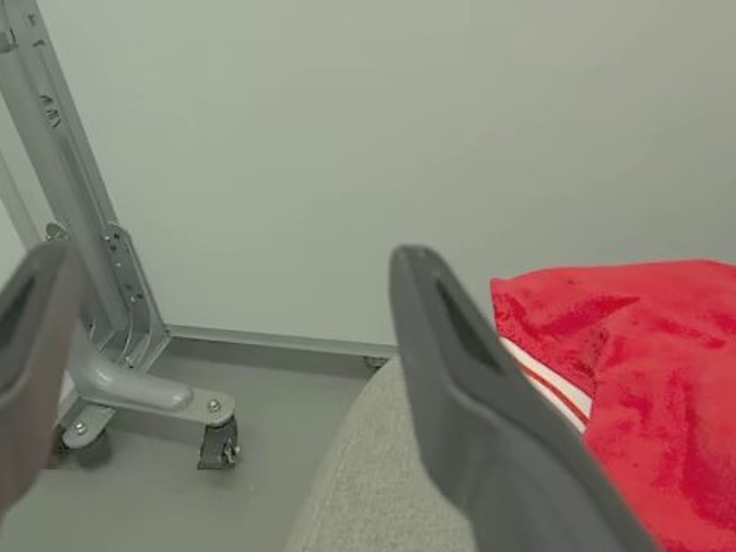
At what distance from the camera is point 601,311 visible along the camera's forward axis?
45.6cm

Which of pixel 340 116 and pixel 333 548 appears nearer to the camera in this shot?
pixel 333 548

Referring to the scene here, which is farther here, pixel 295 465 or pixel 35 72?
pixel 295 465

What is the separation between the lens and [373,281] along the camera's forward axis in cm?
87.4

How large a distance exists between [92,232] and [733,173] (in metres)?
0.681

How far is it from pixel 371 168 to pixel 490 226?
127 millimetres

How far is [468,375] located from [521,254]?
72.9 centimetres

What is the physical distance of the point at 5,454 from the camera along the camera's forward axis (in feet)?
0.241

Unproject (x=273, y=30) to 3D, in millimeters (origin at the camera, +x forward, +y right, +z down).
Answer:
(717, -87, -231)

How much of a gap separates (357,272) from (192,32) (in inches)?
12.43

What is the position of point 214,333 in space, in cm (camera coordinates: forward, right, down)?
(101.3, -20.0, 7.6)

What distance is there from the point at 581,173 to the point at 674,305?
0.301 m

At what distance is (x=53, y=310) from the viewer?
0.087m

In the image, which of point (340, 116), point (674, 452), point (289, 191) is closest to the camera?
point (674, 452)

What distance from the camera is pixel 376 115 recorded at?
0.745 m

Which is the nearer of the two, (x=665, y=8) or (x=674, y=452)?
(x=674, y=452)

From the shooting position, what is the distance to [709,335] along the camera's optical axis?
41.9 cm

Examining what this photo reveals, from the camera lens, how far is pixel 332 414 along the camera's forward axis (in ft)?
3.090

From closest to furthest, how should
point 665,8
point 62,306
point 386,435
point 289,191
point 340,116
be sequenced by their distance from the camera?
point 62,306 → point 386,435 → point 665,8 → point 340,116 → point 289,191

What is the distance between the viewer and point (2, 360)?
7.7 centimetres

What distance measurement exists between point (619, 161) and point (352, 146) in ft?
0.773

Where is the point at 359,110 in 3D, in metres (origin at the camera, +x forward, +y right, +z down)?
(0.747, -0.008, -0.159)

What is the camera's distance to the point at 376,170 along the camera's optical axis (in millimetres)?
785
